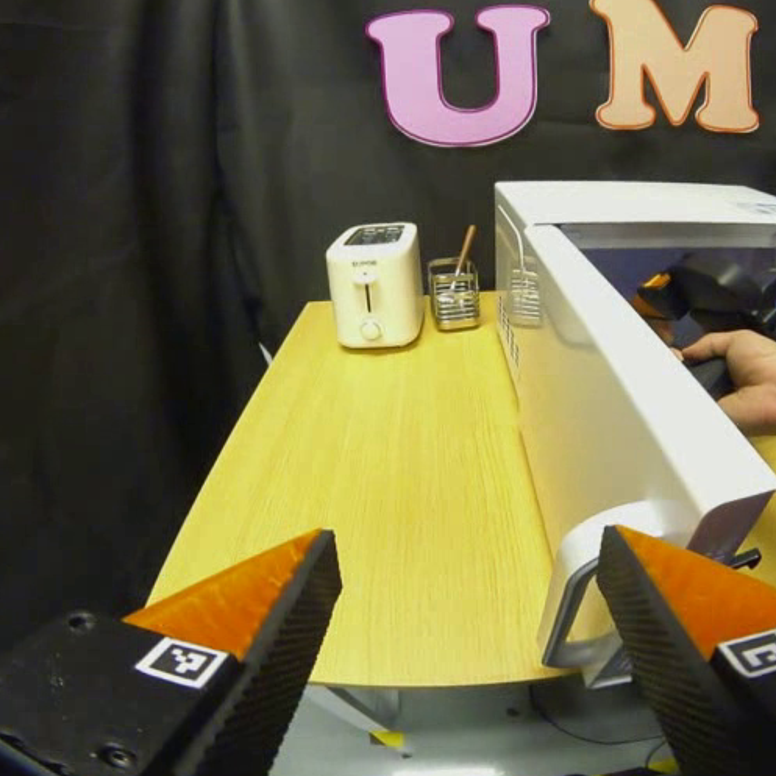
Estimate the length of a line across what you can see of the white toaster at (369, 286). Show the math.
Real size ≈ 13.5 cm
Edge pixels: (329, 292), (422, 280)
Size in pixels = √((422 − 329)² + (292 − 280)²) = 94 px
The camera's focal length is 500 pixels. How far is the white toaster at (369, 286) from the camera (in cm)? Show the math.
Distance = focal length × real size / size in pixels = 500 × 13.5 / 94 = 71.8 cm
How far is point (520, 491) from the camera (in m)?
0.455
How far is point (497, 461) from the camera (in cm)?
49.7
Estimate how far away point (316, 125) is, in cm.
82.0
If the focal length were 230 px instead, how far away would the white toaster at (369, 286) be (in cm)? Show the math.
Distance = focal length × real size / size in pixels = 230 × 13.5 / 94 = 33.0 cm
